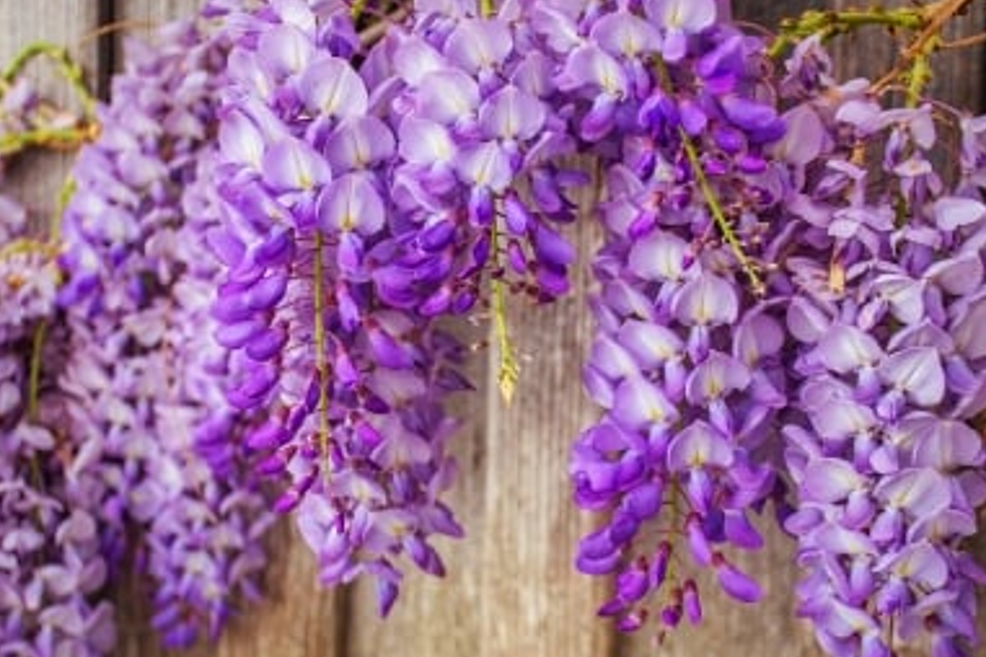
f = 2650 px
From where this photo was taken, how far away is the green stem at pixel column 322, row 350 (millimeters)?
roughly 883 millimeters
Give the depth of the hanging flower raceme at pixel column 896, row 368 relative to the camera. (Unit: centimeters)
roughly 86.4 centimeters
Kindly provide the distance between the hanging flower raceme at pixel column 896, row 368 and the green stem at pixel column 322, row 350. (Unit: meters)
roughly 0.190 meters
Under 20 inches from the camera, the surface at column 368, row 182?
no
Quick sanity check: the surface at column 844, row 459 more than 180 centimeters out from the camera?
no
